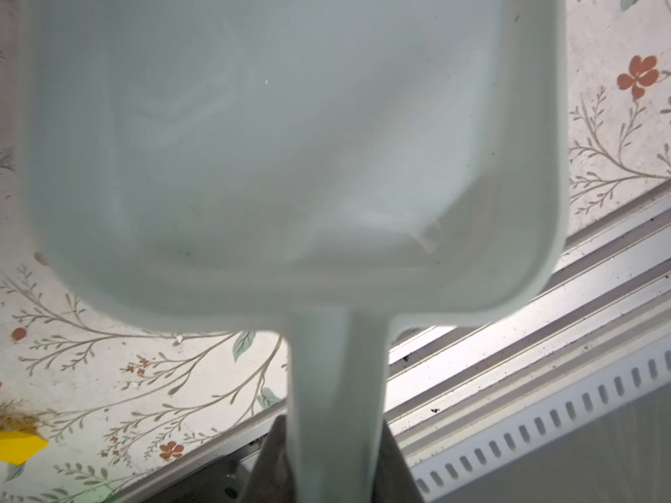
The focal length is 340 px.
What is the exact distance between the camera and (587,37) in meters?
0.153

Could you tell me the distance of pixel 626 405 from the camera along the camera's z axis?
241mm

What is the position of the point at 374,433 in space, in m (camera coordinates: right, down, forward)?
(0.008, 0.037, 0.077)

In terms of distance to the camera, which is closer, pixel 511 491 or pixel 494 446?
pixel 494 446

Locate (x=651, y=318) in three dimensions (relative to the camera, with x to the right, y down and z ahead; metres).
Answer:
(0.192, 0.037, 0.214)

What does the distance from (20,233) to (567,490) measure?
0.385 metres

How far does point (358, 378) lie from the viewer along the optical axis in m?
0.076

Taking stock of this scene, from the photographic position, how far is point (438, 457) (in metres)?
0.240

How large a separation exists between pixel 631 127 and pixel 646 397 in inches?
6.98

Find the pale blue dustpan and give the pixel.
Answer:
(282, 120)

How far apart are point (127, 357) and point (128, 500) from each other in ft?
0.335

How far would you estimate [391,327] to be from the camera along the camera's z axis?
3.05 inches

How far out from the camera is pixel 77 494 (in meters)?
0.221

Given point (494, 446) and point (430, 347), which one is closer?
point (430, 347)

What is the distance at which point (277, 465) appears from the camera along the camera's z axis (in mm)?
76

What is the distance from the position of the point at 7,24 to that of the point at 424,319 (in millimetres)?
184

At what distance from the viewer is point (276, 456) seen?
7.8cm

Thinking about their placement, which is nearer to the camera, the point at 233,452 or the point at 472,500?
the point at 233,452
